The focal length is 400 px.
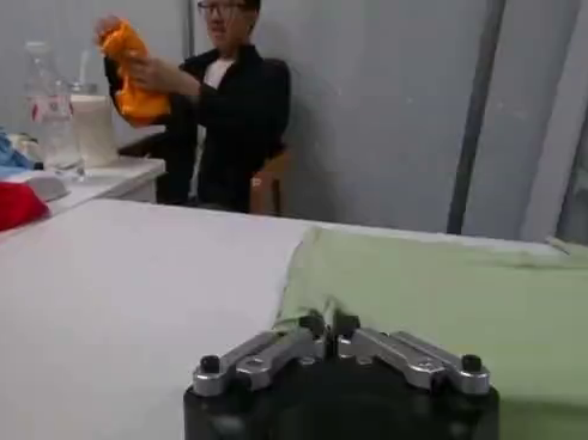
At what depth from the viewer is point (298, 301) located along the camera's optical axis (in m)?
0.364

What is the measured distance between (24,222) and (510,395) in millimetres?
580

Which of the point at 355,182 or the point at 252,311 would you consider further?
the point at 355,182

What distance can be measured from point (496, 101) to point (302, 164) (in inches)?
34.20

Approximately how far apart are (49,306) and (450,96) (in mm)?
1677

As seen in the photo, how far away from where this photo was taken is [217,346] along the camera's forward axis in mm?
313

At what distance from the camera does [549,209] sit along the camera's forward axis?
4.948 ft

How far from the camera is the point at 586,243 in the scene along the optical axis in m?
1.236

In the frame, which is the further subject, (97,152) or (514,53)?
(514,53)

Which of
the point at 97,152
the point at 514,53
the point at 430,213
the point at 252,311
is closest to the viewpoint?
the point at 252,311

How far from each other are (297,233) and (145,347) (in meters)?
0.268

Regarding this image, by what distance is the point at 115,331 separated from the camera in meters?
0.326

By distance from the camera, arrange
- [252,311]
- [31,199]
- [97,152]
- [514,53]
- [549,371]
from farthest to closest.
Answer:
[514,53]
[97,152]
[31,199]
[252,311]
[549,371]

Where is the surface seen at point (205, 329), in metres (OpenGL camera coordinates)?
(-0.075, -0.093, -0.334)

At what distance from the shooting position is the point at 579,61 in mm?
1410

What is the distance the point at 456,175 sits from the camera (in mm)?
1740

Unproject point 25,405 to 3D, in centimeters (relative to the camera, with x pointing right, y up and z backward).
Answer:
(-17.0, -11.8, -25.2)

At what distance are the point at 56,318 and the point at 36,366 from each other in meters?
0.060

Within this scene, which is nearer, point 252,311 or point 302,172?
point 252,311

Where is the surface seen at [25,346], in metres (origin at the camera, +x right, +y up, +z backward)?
(-0.206, -0.097, -0.305)

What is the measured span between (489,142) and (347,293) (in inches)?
61.45

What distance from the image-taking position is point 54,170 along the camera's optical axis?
0.689 metres

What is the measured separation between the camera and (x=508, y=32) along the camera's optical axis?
1.537 meters
